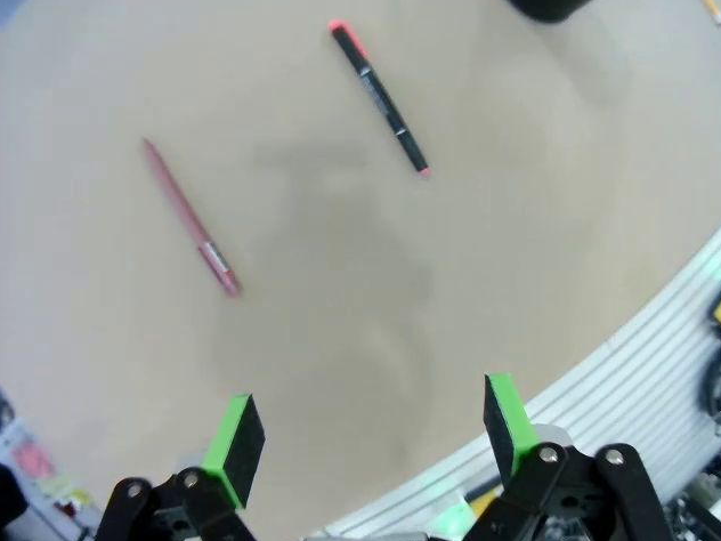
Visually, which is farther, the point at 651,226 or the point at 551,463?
the point at 651,226

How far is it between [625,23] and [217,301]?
0.462 m

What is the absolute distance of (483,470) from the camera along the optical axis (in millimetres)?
528

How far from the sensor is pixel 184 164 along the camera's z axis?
29.2cm

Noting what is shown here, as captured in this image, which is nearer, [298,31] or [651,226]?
[298,31]

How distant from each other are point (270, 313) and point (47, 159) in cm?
24.3

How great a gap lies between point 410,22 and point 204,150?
0.623 ft

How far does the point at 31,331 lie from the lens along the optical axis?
0.980 ft

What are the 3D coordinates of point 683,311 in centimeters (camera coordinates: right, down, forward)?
(51.1, 6.1, 51.1)

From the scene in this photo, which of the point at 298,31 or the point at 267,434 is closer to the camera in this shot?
the point at 298,31

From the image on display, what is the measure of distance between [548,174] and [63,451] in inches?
21.14

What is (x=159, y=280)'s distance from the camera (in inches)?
11.95

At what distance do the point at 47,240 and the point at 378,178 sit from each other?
29.0cm

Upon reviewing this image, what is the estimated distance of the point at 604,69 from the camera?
304mm

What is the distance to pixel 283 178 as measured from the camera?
300 mm

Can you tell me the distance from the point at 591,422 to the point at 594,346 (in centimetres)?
26.9

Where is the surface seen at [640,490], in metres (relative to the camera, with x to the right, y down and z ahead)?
(0.065, 0.051, 0.071)

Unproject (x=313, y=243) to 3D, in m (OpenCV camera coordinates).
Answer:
(-0.036, -0.020, 0.310)

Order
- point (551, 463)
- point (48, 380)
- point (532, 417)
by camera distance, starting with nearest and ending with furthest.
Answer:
point (551, 463)
point (48, 380)
point (532, 417)

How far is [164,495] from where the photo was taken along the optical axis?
90 mm

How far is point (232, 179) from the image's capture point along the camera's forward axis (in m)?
0.297

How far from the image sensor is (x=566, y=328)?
13.47 inches

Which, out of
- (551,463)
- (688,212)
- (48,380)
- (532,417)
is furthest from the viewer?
(532,417)
